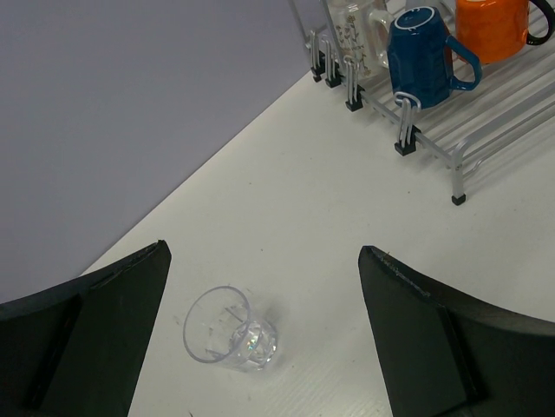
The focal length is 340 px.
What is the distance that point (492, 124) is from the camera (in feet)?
1.228

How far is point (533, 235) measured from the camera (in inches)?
14.52

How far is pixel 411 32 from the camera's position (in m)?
0.410

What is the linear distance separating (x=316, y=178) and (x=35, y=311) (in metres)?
0.499

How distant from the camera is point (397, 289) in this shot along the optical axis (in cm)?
10.4

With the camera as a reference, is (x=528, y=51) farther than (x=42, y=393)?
Yes

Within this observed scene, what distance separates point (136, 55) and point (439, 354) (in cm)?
61.0

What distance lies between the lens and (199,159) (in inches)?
27.49

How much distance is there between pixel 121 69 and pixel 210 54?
15.7 cm

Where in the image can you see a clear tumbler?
(229, 330)

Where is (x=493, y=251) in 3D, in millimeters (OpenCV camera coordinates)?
(244, 46, 377)

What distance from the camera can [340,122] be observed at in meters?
0.610

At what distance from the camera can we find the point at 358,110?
60.6cm

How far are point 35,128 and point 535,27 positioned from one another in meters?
0.806

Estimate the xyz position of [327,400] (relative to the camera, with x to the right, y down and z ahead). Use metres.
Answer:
(0.054, 0.202, 0.359)

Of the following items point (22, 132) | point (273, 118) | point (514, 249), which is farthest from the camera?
point (273, 118)

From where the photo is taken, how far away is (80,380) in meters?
0.084

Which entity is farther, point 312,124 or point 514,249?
point 312,124
